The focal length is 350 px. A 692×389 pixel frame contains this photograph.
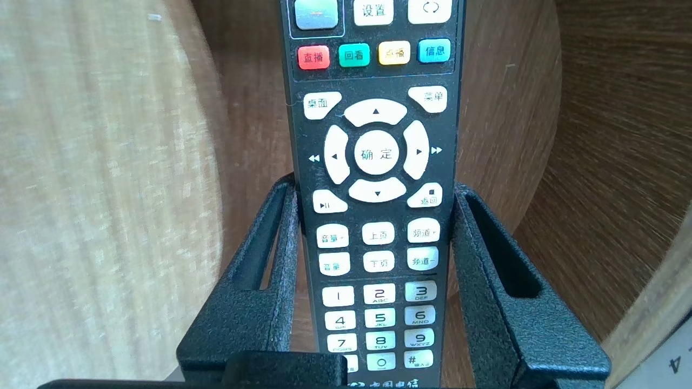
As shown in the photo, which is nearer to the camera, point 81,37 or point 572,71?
point 81,37

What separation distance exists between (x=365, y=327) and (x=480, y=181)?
6.29 inches

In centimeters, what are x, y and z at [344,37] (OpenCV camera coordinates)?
(-0.1, -4.1, 8.9)

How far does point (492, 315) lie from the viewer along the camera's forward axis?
0.075 meters

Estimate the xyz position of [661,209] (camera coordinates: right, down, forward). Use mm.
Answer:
(127, 4, 141)

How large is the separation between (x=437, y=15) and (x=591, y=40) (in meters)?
0.134

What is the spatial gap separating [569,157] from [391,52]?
0.169m

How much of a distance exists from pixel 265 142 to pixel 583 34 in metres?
0.192

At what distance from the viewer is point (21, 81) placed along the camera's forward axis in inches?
4.53

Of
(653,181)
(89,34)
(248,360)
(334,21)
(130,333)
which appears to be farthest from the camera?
(130,333)

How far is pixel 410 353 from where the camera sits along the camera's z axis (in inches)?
4.90

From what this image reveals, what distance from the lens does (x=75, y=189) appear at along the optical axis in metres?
0.137

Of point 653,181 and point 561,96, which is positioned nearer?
point 653,181

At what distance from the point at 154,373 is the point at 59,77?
166 mm

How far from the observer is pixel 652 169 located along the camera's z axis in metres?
0.145

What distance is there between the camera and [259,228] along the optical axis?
93mm

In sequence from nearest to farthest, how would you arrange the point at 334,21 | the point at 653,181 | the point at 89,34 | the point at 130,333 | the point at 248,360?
the point at 248,360, the point at 334,21, the point at 89,34, the point at 653,181, the point at 130,333

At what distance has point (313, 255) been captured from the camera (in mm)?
111

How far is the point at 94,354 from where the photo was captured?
7.20 inches

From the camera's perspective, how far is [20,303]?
0.165m

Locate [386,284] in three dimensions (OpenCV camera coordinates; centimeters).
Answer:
(1.3, 2.8, 11.4)

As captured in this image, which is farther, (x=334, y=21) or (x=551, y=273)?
(x=551, y=273)

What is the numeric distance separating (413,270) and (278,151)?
15.7cm
